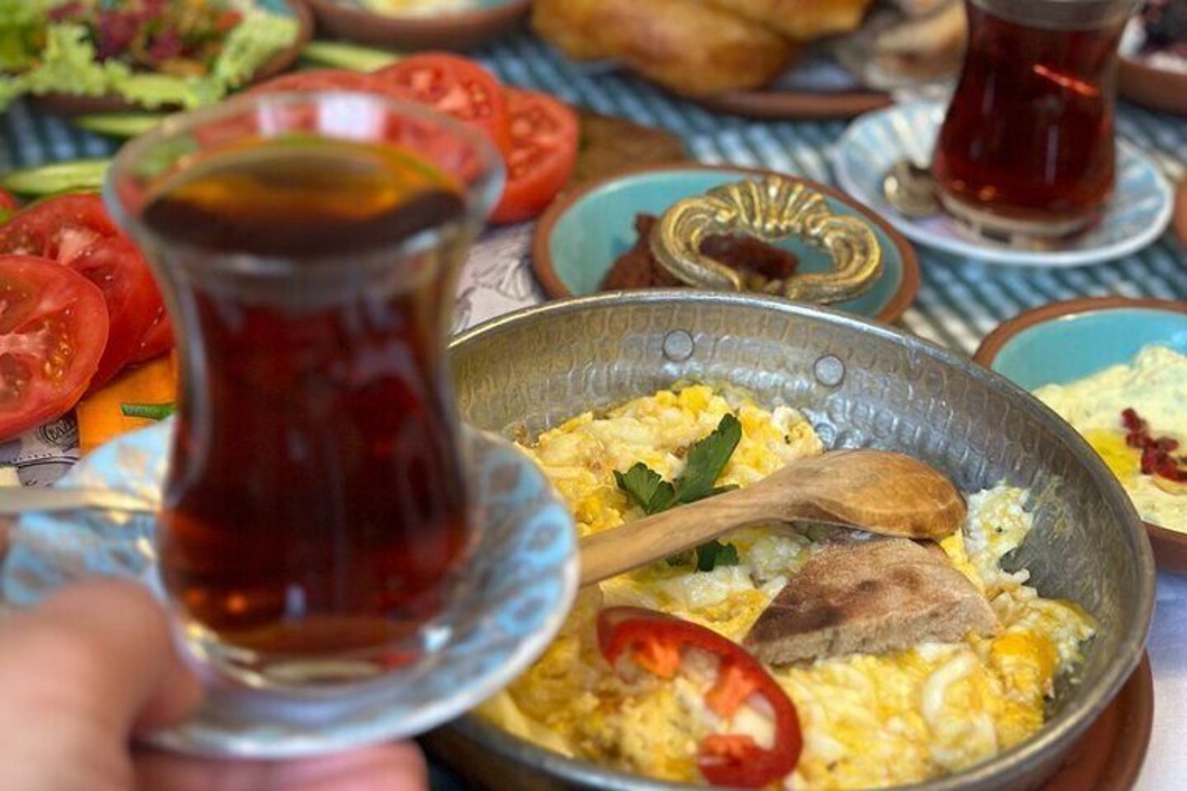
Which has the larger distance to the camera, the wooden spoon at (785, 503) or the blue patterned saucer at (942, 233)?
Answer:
The blue patterned saucer
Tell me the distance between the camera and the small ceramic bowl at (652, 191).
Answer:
67.5 centimeters
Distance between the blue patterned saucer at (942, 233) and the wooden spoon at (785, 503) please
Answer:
25.1 centimeters
